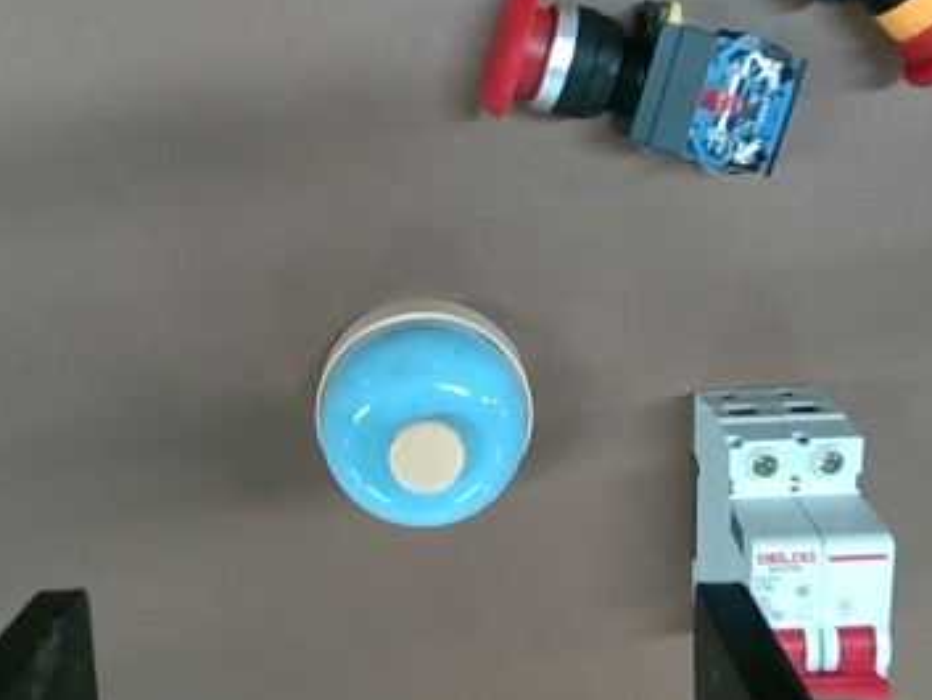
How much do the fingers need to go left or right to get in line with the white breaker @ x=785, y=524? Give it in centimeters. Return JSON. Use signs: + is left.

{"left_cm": -9.4}

